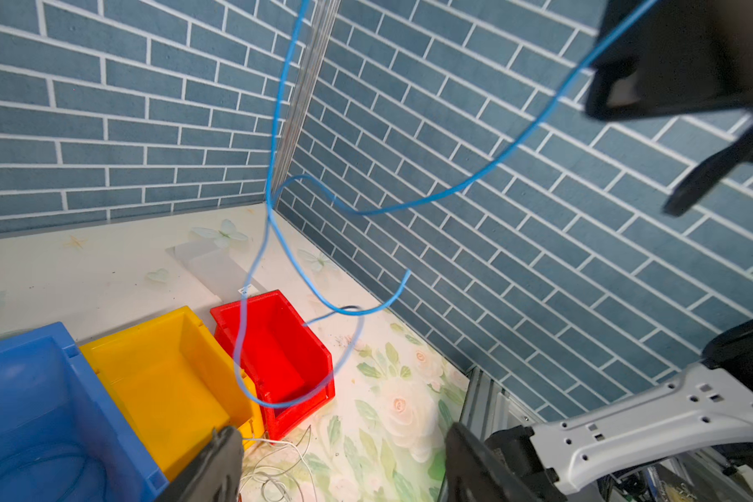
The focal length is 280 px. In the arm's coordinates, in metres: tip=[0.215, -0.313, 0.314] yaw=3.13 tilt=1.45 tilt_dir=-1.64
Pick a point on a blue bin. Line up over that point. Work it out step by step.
Blue bin: pixel (14, 390)
Going straight down, the gripper lands: below the image
Offset right in the image: about -0.212 m
Offset up in the image: about 0.102 m
Image right, in the arm's axes = (cos(yaw), sin(yaw)) = (cos(3.13), sin(3.13)) = (-1.000, 0.012)
Image up, in the arm's axes = (-sin(yaw), cos(yaw)) = (-0.012, -1.000)
Move = offset right * image right + offset up * image up = -0.212 * (-1.000, 0.012) + 0.102 * (-0.012, -1.000) = (0.211, -0.105) m
Goal = tip + move = (0.215, -0.313) + (0.211, -0.105) = (0.426, -0.418) m
Length of the move = sqrt(0.211^2 + (-0.105)^2) = 0.236 m
Already lined up (within 0.02 m)? 0.236 >= 0.02, so no
